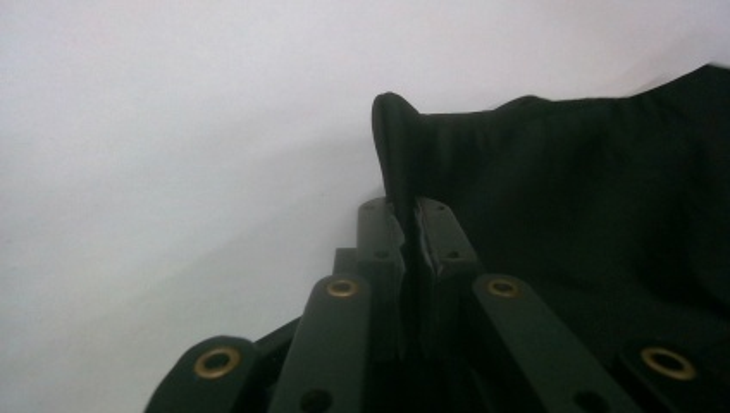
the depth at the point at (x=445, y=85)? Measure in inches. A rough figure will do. Roughly 8 inches.
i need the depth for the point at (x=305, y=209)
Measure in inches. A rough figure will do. Approximately 6 inches.
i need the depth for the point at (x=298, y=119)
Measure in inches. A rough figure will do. Looks like 7 inches.
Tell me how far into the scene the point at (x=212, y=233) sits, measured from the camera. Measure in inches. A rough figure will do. 5 inches.
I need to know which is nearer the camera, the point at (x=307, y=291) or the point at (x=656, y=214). The point at (x=307, y=291), by the look of it.
